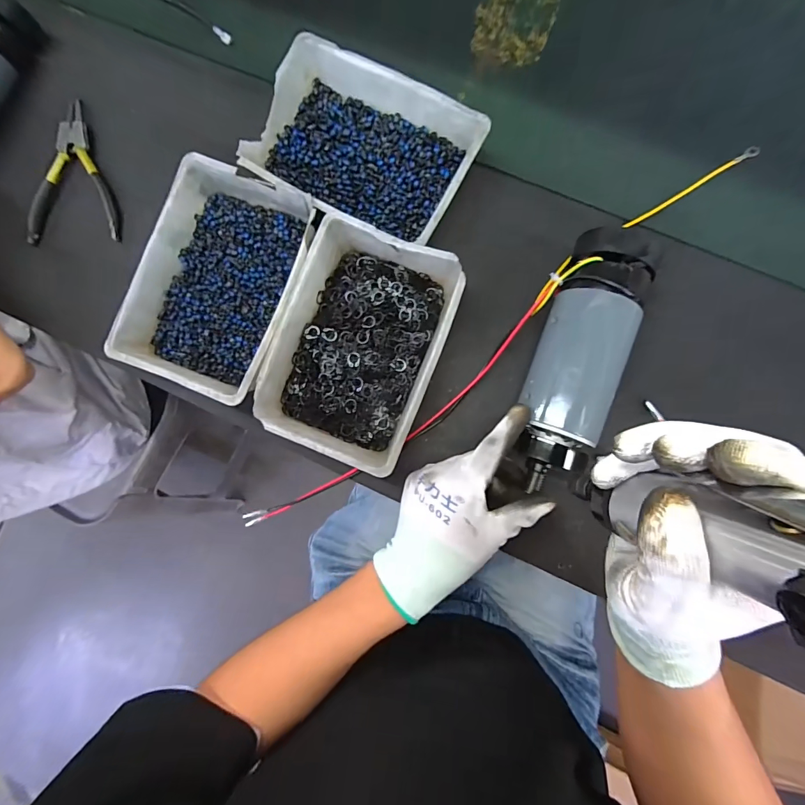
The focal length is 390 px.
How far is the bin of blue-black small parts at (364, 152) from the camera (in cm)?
38.0
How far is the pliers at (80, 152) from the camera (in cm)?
41.9
